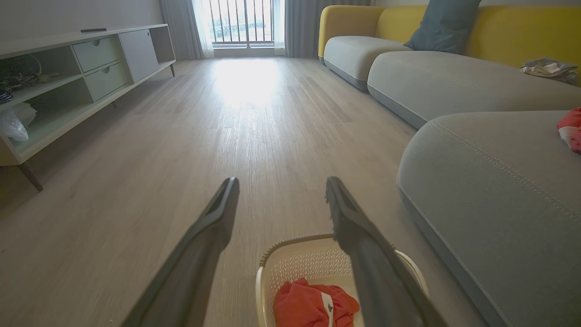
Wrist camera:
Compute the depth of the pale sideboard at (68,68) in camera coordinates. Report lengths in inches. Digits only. 38.7
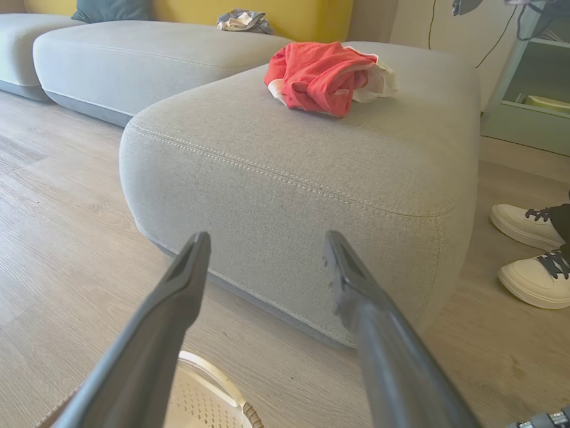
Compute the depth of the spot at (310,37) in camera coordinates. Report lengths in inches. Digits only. 45.2
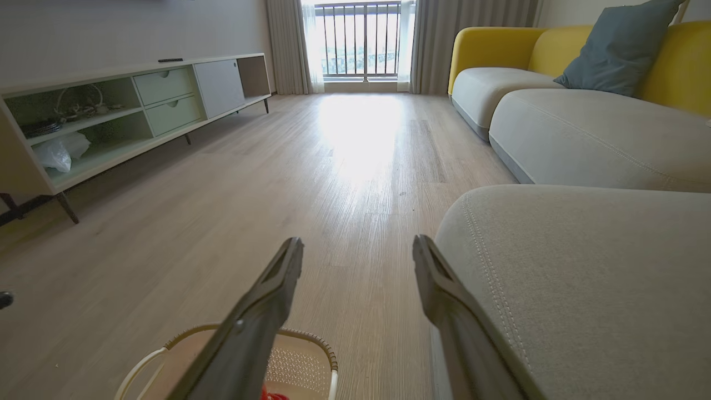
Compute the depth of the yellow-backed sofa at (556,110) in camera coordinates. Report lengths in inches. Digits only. 37.6
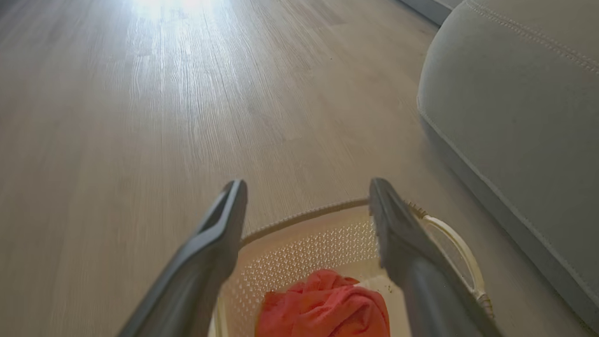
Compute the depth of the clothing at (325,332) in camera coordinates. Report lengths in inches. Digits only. 14.7
